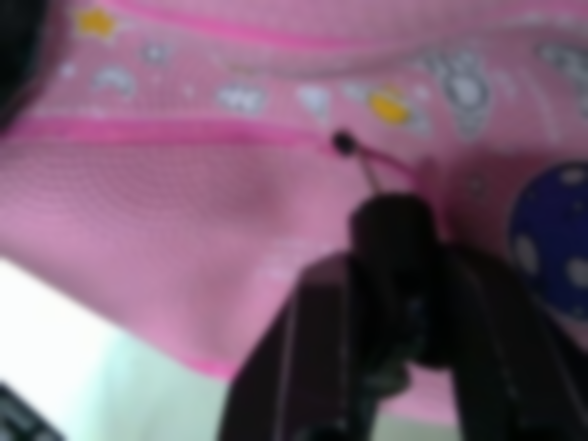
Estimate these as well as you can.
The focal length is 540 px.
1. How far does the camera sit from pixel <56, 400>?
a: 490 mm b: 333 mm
b
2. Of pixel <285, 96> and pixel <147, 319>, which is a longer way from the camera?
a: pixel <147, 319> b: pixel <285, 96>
a
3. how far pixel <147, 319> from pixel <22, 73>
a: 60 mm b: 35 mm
a
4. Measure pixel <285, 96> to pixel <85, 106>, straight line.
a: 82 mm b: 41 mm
b
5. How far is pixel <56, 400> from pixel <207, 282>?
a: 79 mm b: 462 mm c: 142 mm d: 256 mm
d
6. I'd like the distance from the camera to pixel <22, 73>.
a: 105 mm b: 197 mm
a
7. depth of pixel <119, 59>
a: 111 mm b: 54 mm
a
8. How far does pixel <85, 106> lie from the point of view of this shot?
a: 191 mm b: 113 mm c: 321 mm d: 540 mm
b
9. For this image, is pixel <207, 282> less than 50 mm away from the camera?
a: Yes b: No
b
